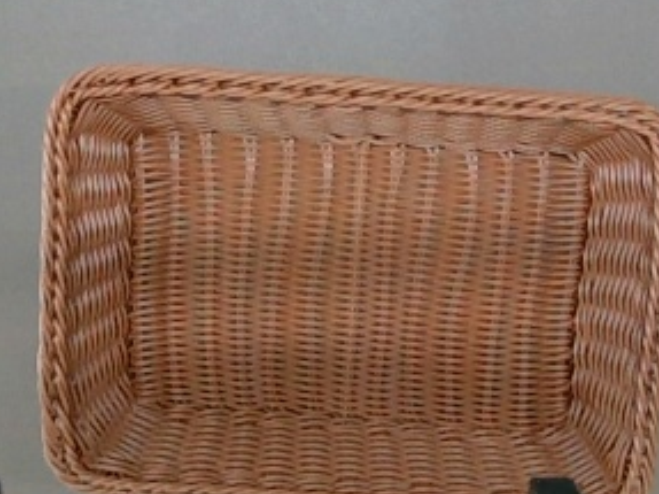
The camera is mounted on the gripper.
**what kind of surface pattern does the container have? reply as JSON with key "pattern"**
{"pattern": "woven"}

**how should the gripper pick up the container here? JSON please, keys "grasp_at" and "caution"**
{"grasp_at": "one side of the raised rim", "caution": "grip gently so the strands don't get bent or snagged, and keep it level while lifting"}

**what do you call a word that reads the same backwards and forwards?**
a palindrome

**Where along the depth axis is the point at (299, 228), counting from the camera?**
53.5 centimetres

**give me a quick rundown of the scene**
An empty rectangular wicker-style basket, orange-brown in color, sits on a plain grey surface and fills most of the view. A small dark piece shows at the bottom edge, probably part of the gripper.

